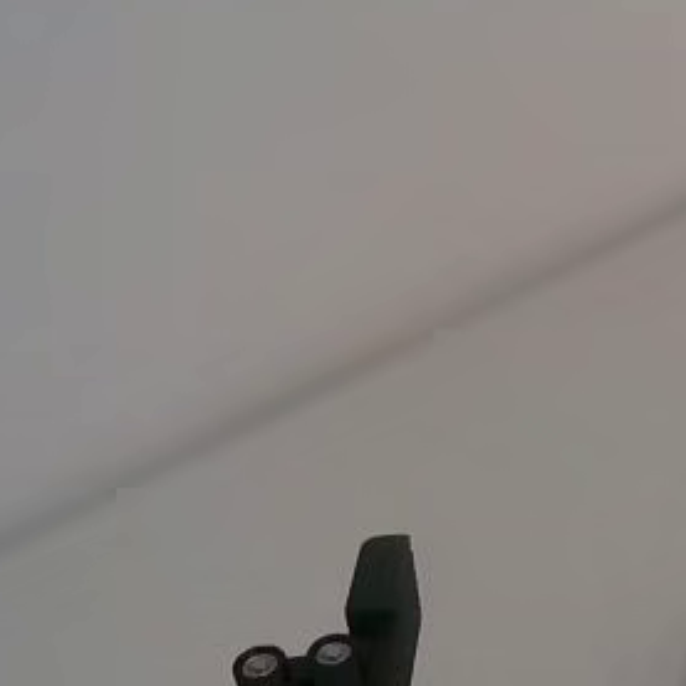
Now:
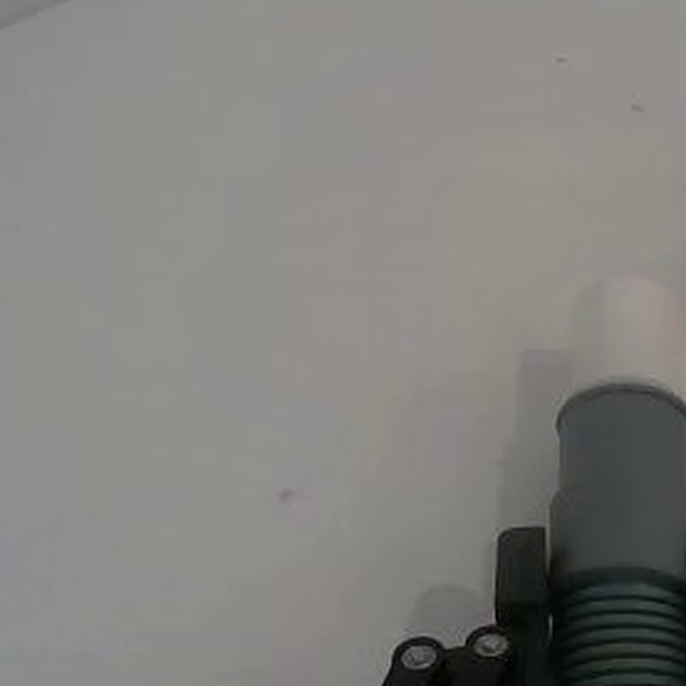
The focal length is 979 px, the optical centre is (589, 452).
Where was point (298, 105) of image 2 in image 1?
[487, 479]
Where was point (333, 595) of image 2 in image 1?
out of view
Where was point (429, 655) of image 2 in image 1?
on the gripper
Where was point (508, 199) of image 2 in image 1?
[634, 546]
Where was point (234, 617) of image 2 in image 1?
out of view
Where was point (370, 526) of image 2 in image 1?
out of view
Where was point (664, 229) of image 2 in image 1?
out of view
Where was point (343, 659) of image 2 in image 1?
out of view
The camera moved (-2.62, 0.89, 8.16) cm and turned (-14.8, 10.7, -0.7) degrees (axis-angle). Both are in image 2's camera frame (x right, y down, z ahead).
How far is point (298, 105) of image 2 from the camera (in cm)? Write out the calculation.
Match in image 1: (487, 479)
Lens distortion: small
With the camera's turn undone = (487, 479) rotated by (14.8, -10.7, 0.7) degrees = (291, 215)
Shift in y = 215 − 105 = 110 px
Pixels from centre = 215 − 452 = -237 px
Depth = (focal length × move down − pixels from centre × move ahead) / shift = (979 × 0.89 − (-237) × 8.16) / 110 = (871.31 − (-1933.92)) / 110 = 2805.23 / 110 = 25.5 cm
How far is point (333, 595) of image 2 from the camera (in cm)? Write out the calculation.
Match in image 1: out of view, so can't triangulate
Estimated depth ≈ 17.6 cm
